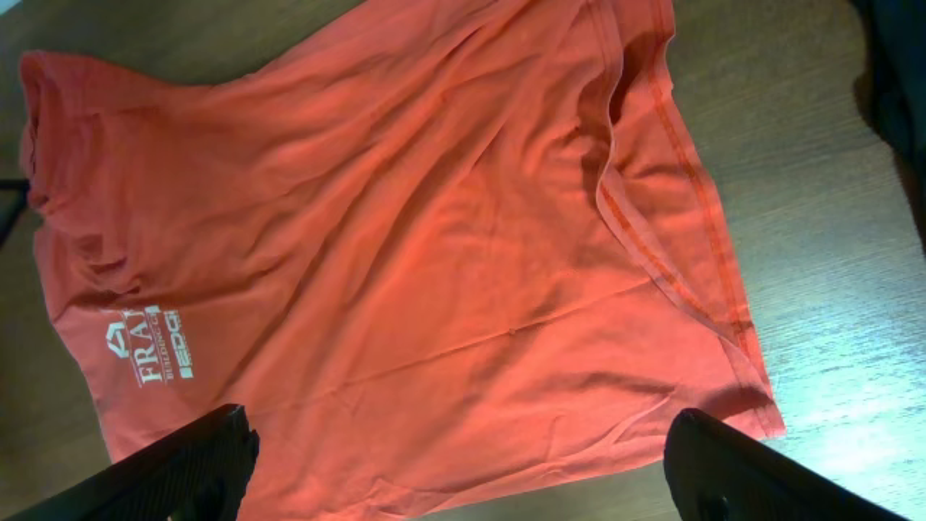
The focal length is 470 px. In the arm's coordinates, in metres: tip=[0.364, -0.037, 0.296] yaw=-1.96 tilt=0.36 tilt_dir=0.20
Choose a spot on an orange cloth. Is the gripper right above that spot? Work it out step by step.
Orange cloth: pixel (384, 240)
Going straight down, the gripper lands at: (535, 254)
Gap right in the image: about -0.131 m
Gap up in the image: about 0.008 m
Image right, in the arm's axes = (cos(yaw), sin(yaw)) = (cos(-1.96), sin(-1.96)) = (-0.379, -0.925)
Image up, in the arm's axes = (-sin(yaw), cos(yaw)) = (0.925, -0.379)
Move = gap right * image right + gap up * image up = -0.131 * (-0.379, -0.925) + 0.008 * (0.925, -0.379) = (0.057, 0.118) m
New position = tip + move = (0.364, -0.037) + (0.057, 0.118) = (0.421, 0.081) m
Distance to move = sqrt(0.057^2 + 0.118^2) = 0.131 m
Lined up (within 0.02 m)? 0.131 >= 0.02, so no
